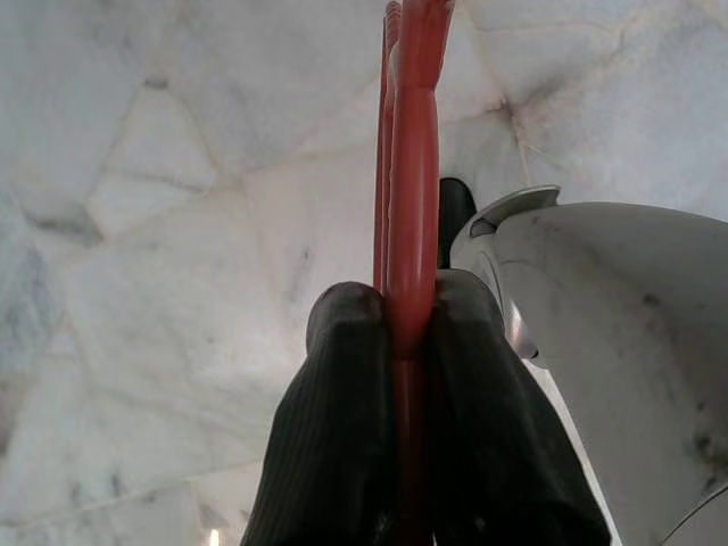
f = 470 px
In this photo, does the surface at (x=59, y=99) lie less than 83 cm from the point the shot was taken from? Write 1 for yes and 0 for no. 1
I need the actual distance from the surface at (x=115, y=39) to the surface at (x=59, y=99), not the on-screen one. 11.5 cm
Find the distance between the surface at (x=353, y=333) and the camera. 7.2 cm
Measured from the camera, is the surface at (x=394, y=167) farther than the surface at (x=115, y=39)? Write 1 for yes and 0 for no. 0
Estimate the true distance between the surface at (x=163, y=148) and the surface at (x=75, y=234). 18.9 cm
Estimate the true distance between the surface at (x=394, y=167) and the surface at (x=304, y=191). 55.9 cm
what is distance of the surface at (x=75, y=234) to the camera 66.9 cm
